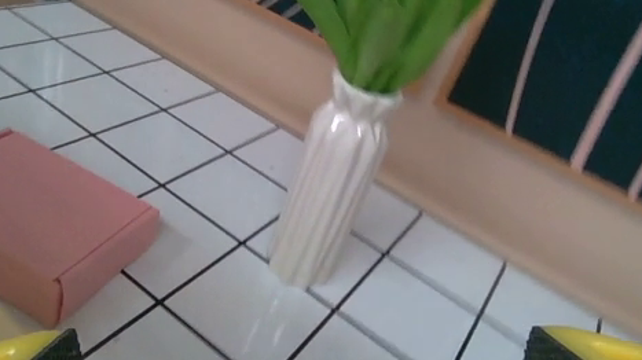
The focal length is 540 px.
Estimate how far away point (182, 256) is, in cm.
44.7
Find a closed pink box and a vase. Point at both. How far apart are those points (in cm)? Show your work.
Closed pink box: pixel (17, 216), depth ≈ 37.6 cm
Vase: pixel (326, 188), depth ≈ 39.7 cm
Gap in the image plane ≈ 21.7 cm
Depth gap = 39.7 − 37.6 = 2.1 cm
Total distance = √(gap in the image plane² + depth gap²) = √(21.7² + 2.1²) = 21.8 cm
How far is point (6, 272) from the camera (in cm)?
35.3
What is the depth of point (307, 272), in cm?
44.2
